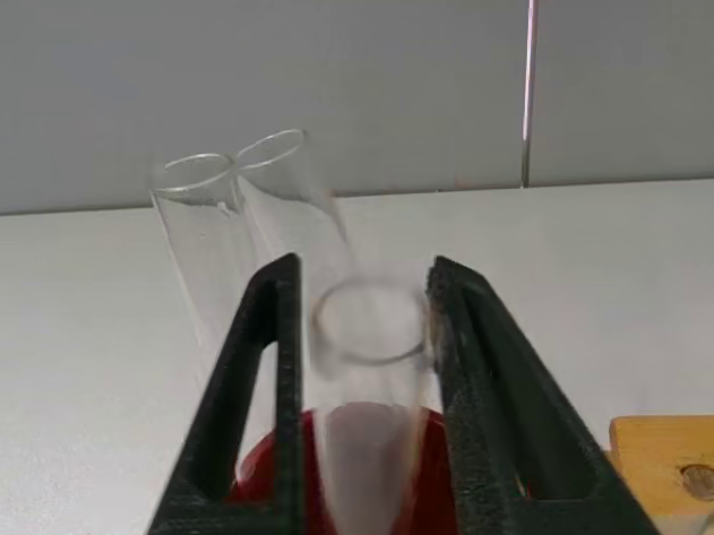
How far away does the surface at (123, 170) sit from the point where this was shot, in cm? It's about 39.6 cm away.
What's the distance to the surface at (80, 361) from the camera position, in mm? Looks like 346 mm.
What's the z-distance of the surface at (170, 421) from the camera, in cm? About 31.6 cm.
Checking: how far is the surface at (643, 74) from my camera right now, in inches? I'd estimate 13.1 in.
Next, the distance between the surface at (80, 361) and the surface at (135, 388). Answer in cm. About 3.7 cm apart.
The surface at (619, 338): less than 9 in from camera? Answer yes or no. No
